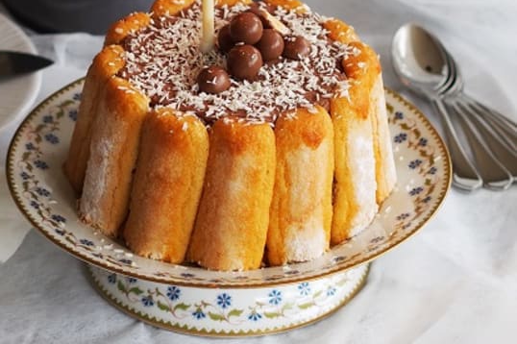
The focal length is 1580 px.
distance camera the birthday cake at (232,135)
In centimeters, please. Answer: From the viewpoint of this photo, the birthday cake at (232,135) is 68 centimeters away.
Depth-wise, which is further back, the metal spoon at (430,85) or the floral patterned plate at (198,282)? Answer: Looking at the metal spoon at (430,85) and the floral patterned plate at (198,282), the one further back is the metal spoon.
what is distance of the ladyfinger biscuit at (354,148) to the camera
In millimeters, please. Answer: The range from the camera to the ladyfinger biscuit at (354,148) is 711 millimeters.
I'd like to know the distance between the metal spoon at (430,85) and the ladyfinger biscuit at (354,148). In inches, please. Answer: The distance of the metal spoon at (430,85) from the ladyfinger biscuit at (354,148) is about 7 inches.
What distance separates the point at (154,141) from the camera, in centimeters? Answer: The point at (154,141) appears at a camera distance of 69 centimeters.
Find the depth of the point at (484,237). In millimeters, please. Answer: In this image, the depth of the point at (484,237) is roughly 786 millimeters.
